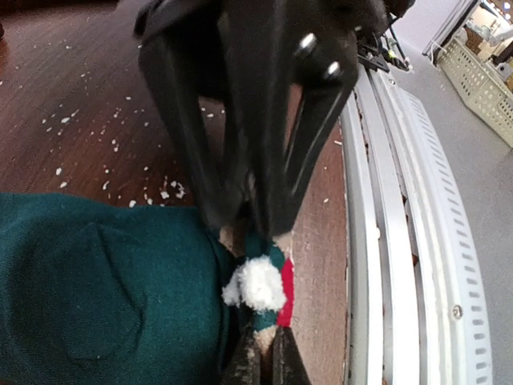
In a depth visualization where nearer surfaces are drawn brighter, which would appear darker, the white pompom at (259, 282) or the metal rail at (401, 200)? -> the metal rail
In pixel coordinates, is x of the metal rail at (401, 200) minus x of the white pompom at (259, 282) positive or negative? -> positive
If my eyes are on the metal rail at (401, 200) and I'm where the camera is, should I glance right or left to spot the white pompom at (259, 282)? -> left
